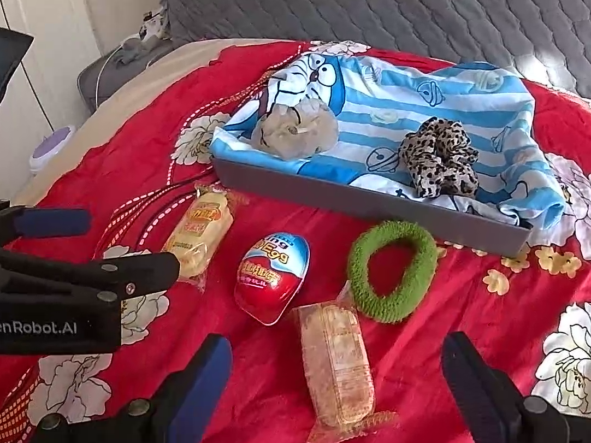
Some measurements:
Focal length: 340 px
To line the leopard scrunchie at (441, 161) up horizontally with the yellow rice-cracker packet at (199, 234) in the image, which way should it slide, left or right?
left
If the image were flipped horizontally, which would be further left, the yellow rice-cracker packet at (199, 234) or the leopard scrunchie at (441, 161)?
the leopard scrunchie
